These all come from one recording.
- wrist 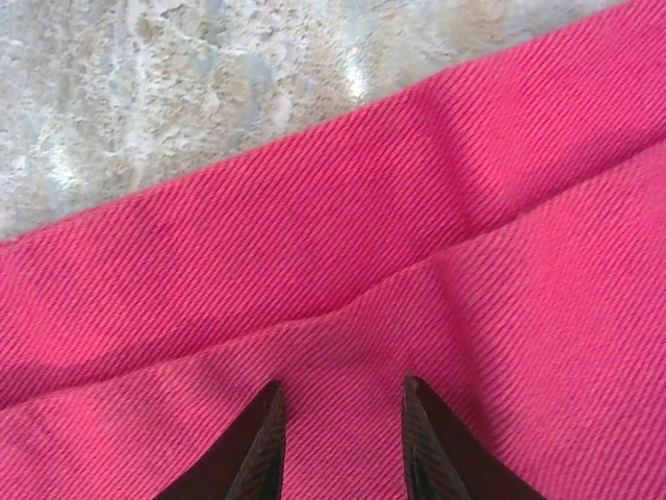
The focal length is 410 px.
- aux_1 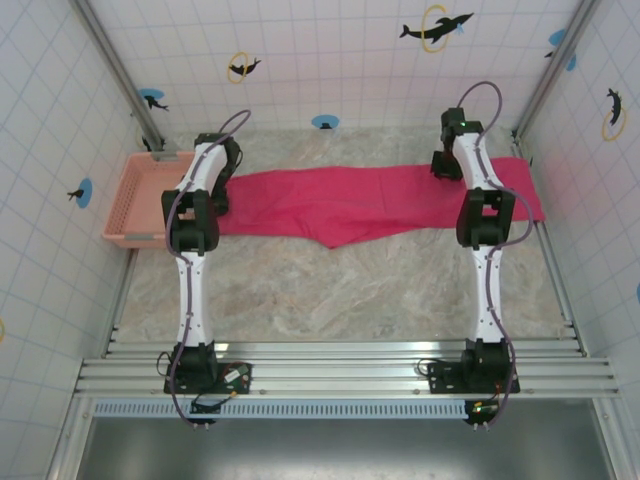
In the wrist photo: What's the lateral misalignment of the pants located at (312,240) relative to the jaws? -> left: 0.8 centimetres
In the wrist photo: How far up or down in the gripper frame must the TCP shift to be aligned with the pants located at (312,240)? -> up: 3.4 centimetres
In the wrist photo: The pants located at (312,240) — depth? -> 9.3 centimetres
